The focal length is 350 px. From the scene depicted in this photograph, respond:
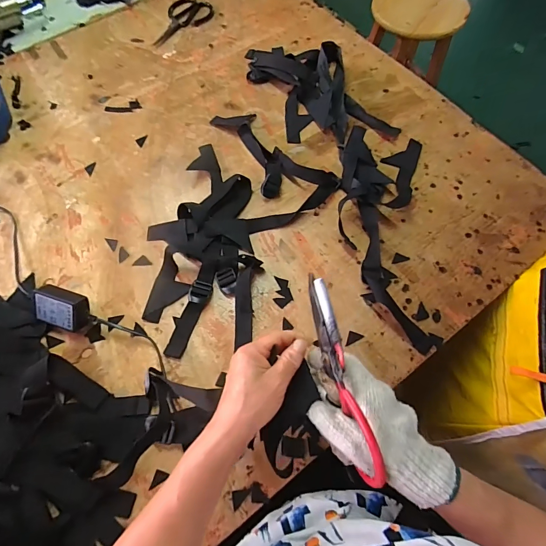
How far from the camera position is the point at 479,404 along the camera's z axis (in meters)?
0.532

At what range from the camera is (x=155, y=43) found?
2.457 feet

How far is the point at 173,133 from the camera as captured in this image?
2.129ft

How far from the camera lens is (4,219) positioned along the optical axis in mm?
572

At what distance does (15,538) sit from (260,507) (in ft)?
0.861

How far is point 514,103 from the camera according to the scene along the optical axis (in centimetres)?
154.8

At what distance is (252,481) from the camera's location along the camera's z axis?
0.427 metres

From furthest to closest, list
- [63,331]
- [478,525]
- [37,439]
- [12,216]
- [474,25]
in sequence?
[474,25]
[12,216]
[63,331]
[37,439]
[478,525]

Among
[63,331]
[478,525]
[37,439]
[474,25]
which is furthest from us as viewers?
[474,25]

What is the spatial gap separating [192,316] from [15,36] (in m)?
0.766

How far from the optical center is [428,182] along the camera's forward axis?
59.4 centimetres

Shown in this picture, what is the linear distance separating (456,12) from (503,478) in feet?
3.636

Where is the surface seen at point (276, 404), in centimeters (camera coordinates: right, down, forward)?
(0.3, 12.1, 32.1)

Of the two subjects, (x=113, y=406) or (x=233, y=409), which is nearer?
(x=233, y=409)

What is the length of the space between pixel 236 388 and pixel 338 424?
9.8 centimetres

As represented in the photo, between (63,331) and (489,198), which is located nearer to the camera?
(63,331)

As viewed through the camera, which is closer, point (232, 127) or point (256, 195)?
point (256, 195)

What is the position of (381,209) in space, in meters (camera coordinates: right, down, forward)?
(0.181, -0.105, 0.580)

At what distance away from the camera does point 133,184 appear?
60.0 cm

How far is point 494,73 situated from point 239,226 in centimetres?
165.1

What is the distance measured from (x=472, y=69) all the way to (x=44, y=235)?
1887 millimetres

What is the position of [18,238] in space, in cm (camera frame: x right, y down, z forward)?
(-40.6, -5.5, 55.7)

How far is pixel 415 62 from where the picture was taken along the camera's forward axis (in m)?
1.161
